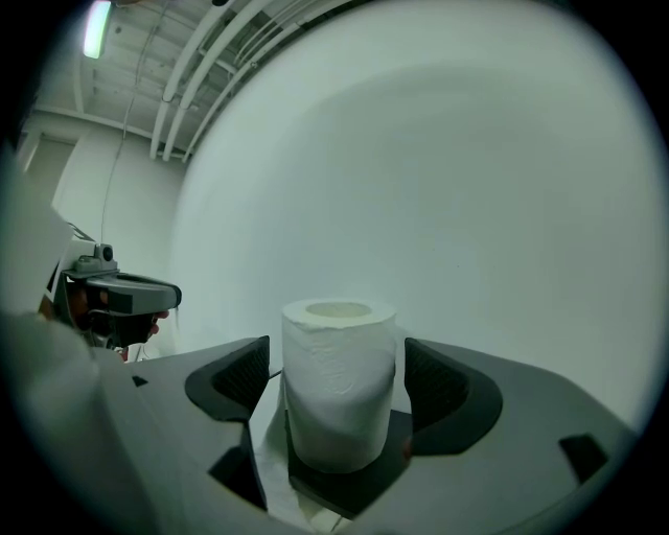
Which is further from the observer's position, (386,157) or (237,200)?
(237,200)

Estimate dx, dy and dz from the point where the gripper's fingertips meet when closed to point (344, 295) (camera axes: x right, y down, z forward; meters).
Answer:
(0.016, -0.025, 0.027)

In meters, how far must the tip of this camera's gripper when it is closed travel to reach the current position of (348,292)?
0.042

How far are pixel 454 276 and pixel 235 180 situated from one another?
40.3 centimetres

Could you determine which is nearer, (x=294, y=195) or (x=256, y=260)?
(x=294, y=195)

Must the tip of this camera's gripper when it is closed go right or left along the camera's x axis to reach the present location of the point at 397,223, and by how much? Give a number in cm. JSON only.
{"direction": "right", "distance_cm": 5.6}

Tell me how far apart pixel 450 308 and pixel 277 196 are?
22.2 centimetres

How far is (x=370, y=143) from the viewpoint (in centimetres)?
13.2

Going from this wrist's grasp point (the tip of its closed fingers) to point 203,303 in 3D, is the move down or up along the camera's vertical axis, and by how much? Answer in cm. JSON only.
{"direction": "down", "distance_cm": 4.9}

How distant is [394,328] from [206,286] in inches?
16.08

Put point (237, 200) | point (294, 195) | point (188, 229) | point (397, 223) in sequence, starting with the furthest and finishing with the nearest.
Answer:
point (188, 229) → point (237, 200) → point (294, 195) → point (397, 223)

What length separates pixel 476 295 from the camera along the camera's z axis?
0.271ft

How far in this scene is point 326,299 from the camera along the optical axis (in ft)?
0.465

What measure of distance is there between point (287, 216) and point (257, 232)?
0.064 meters

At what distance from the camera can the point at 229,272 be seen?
9.90 inches

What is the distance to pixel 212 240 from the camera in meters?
0.318

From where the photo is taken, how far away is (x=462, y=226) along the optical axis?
90mm

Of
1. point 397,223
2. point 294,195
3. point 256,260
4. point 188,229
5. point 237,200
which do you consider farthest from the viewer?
point 188,229

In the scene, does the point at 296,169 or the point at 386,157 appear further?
the point at 296,169

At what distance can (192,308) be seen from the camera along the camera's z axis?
1.211 feet

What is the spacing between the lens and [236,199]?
0.882 feet

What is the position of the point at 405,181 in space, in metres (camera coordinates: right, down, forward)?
(0.058, -0.067, 0.113)

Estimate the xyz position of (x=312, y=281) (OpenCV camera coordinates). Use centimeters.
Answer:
(-2.1, 1.8, 15.2)

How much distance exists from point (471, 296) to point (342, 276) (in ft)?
0.327

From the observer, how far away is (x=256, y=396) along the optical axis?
62mm

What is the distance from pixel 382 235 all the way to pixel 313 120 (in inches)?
8.08

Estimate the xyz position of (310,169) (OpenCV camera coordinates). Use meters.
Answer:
(-0.027, -0.110, 0.169)
